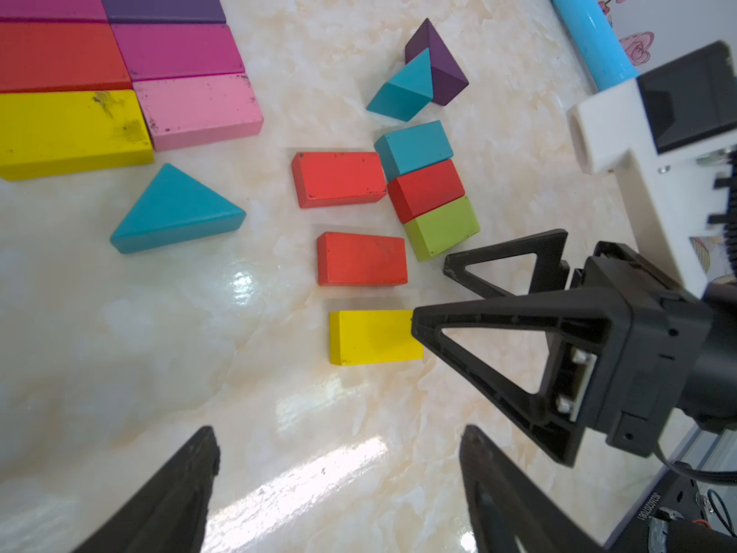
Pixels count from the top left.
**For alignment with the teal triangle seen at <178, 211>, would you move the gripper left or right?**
left

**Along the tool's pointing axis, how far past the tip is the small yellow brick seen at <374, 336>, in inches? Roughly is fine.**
Something like 3in.

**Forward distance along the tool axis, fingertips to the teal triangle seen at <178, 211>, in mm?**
Something like 73mm.

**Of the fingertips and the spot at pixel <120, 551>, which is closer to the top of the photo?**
The fingertips are closer to the top edge than the spot at pixel <120, 551>.

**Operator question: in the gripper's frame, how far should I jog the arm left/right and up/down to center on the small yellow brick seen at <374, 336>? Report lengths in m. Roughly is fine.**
You'd move 0.02m right and 0.03m down.

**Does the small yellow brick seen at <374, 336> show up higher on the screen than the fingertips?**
Yes.

